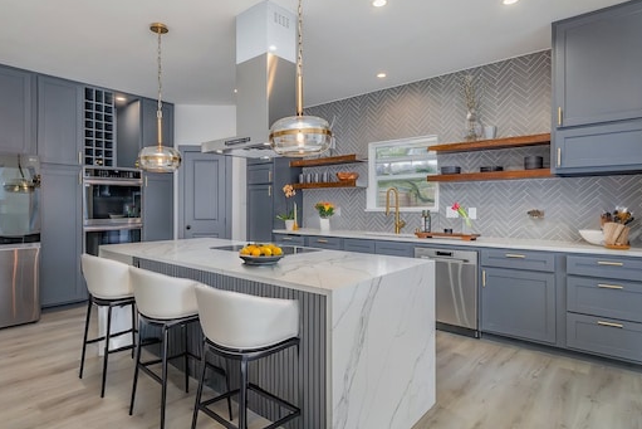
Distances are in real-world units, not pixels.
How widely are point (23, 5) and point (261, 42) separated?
184cm

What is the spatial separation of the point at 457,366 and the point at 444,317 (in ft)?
2.80

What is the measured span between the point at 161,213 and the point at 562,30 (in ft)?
16.3

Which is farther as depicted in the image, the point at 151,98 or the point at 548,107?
the point at 151,98

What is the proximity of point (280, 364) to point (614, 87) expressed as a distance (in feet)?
10.7

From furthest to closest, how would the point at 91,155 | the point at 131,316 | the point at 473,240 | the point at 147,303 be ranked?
the point at 91,155, the point at 473,240, the point at 131,316, the point at 147,303

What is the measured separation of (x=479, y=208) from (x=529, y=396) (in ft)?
7.12

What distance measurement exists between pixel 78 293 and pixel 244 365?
3.89 metres

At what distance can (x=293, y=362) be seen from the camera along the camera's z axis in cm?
215

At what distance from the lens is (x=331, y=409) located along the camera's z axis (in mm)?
1702

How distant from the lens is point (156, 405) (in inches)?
95.3

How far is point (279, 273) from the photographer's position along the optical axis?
6.70 ft

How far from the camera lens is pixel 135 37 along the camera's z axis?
340 centimetres

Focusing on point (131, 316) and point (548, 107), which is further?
point (548, 107)

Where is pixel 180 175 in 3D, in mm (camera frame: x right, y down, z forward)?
(-2134, -585, 5722)

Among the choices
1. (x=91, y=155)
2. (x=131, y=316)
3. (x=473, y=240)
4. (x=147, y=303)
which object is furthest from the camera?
(x=91, y=155)

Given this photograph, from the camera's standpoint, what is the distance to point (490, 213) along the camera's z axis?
4.35 meters

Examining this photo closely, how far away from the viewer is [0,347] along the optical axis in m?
3.28

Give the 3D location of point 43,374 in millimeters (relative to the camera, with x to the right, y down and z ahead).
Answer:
(-2102, 1208, 2780)

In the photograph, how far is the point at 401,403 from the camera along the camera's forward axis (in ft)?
7.19

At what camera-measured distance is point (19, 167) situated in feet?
12.6

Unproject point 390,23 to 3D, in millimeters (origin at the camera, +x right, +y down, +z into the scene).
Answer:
(562, -1585, 3301)

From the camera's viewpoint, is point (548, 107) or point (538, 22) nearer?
point (538, 22)
